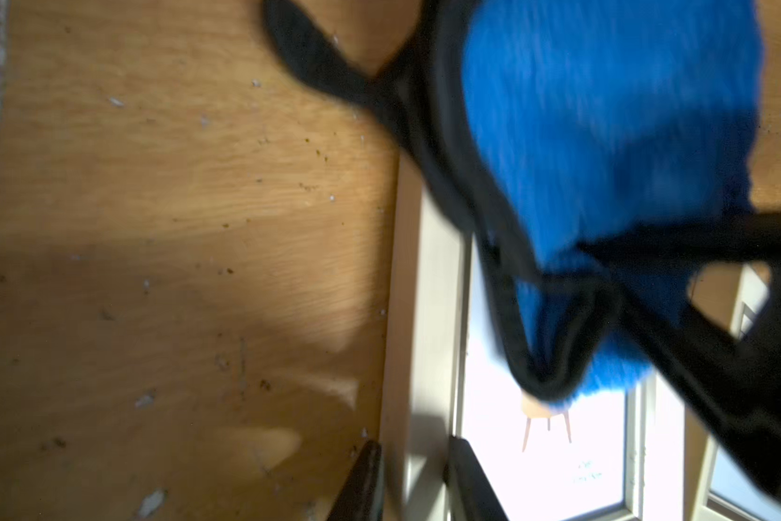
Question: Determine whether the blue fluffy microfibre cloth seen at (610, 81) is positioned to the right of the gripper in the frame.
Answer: Yes

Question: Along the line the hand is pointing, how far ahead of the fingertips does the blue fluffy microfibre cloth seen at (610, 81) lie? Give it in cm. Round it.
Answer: About 3 cm

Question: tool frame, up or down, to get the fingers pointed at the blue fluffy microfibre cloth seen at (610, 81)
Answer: Up

